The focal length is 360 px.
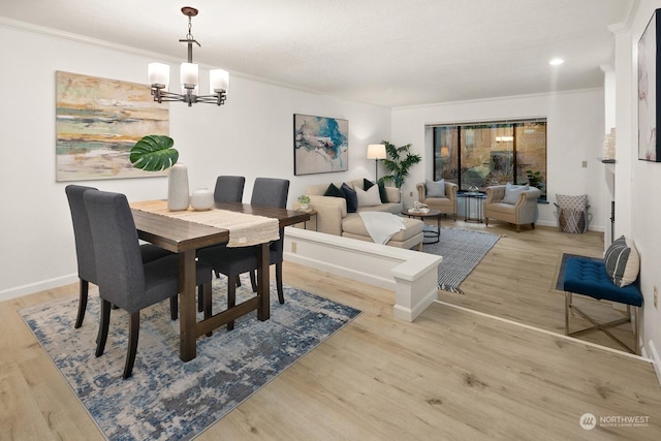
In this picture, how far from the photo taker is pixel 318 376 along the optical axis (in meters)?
1.97

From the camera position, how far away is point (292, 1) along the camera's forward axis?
2.54 m

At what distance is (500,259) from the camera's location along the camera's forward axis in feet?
14.9

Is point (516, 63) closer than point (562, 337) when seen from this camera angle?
No

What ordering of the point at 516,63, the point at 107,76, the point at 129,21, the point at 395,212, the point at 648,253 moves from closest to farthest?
the point at 648,253, the point at 129,21, the point at 107,76, the point at 516,63, the point at 395,212

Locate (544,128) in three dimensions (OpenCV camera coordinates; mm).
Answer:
(4050, -1737, 6785)

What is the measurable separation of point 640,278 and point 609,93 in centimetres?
298

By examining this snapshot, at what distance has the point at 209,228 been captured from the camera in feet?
7.07

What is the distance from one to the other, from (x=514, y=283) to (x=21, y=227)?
4.63 meters

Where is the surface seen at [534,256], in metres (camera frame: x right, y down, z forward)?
(2.64, 0.47, 4.64)

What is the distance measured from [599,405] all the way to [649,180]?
132 cm

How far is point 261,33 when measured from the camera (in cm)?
317

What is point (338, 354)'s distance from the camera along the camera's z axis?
2182mm

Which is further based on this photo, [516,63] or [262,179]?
[516,63]

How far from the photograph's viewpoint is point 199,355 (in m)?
2.16

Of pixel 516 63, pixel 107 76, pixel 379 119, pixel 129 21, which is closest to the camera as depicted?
pixel 129 21

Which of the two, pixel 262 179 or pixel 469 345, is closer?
pixel 469 345

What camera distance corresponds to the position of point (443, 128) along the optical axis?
26.0 ft

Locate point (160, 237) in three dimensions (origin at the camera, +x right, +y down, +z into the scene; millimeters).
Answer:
(-915, 89, 1935)

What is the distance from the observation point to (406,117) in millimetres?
7766

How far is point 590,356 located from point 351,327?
1446mm

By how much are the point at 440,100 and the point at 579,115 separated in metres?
2.30

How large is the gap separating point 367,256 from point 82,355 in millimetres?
2244
